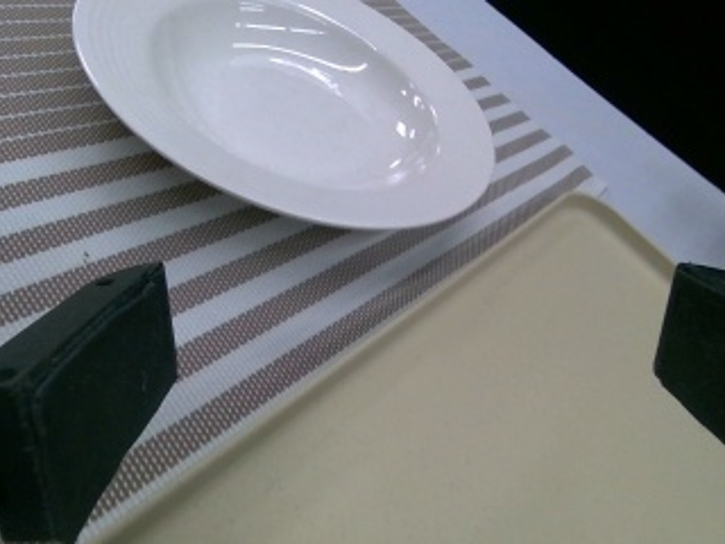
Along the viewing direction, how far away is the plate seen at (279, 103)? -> Roughly 27.2 cm.
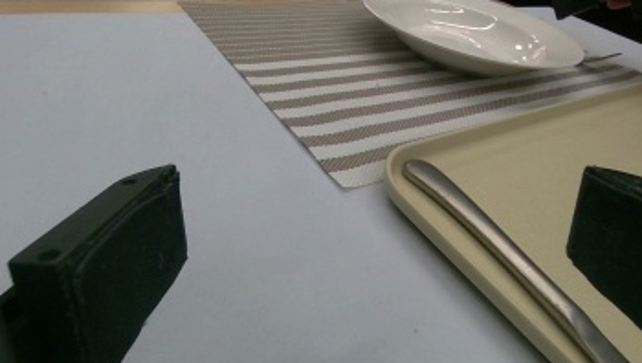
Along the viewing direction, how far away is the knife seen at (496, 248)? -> Roughly 17.9 cm.
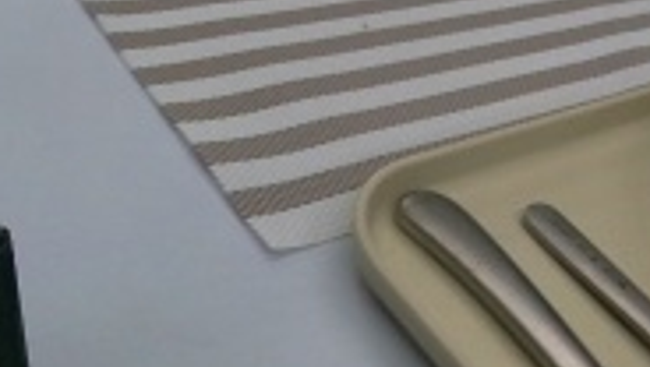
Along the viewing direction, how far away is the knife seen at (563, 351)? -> Roughly 17.9 cm.
